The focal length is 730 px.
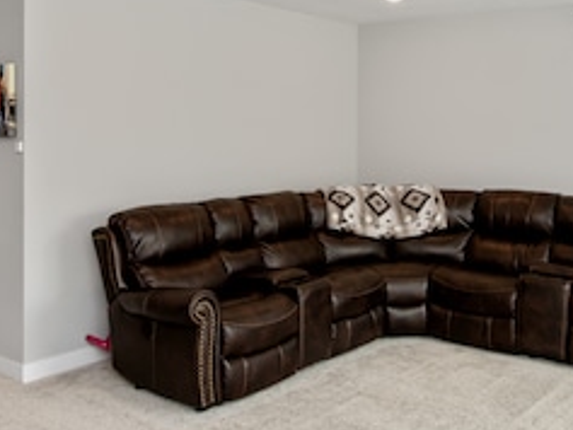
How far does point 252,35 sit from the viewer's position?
18.4 ft

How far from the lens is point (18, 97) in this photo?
4.18m

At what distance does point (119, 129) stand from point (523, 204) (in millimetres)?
2939

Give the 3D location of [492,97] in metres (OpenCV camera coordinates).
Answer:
(1.71, -0.98, 5.90)

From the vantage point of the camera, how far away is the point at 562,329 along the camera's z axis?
4.56 metres

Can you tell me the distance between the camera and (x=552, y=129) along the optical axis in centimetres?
561

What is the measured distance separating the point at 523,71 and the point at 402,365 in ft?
8.56

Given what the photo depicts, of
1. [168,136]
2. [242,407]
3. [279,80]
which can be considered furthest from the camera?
[279,80]

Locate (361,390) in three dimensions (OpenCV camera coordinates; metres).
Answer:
(0.42, 0.94, 4.20)

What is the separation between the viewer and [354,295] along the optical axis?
4849 mm

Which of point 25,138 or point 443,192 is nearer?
point 25,138

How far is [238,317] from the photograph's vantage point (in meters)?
4.00

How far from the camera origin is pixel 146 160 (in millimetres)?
4884

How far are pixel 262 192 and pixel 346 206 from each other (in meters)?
0.70

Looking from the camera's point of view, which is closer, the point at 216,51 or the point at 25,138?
the point at 25,138

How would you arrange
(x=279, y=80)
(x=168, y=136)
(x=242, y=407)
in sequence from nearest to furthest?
(x=242, y=407)
(x=168, y=136)
(x=279, y=80)

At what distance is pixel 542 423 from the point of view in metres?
3.72

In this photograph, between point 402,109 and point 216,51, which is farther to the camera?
point 402,109

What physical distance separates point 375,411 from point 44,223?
2144 millimetres

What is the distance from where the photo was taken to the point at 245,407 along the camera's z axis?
398cm

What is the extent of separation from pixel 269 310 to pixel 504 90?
2.92m

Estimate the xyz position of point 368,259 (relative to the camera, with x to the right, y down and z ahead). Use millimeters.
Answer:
(624, 312, 5555)

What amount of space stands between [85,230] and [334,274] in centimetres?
162
